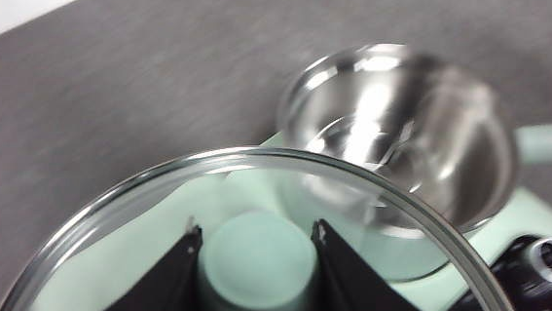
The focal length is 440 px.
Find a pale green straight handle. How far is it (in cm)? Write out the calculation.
Position in the image: (539, 141)
Endpoints: (539, 125), (541, 162)
Size in the image = sqrt((541 - 539)**2 + (162 - 125)**2) = 37 px
Real size ~ 2.7 cm
Depth = focal length * real size / size in the image = 440 * 2.7 / 37 = 32.1 cm
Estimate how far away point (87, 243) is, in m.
0.163
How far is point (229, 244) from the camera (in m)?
0.098
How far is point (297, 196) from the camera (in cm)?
19.6
